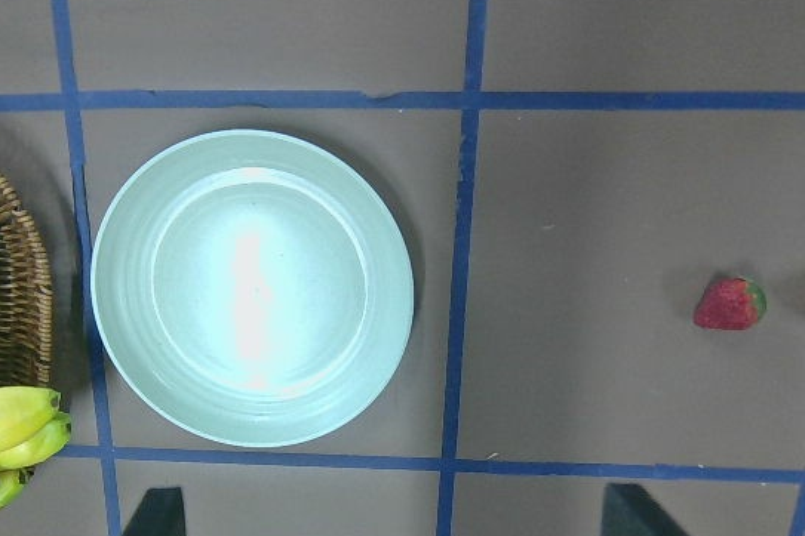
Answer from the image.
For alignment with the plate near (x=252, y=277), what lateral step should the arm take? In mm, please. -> left: 74mm
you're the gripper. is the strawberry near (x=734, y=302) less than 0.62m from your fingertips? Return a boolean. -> true
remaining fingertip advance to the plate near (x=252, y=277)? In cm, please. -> 28.4cm
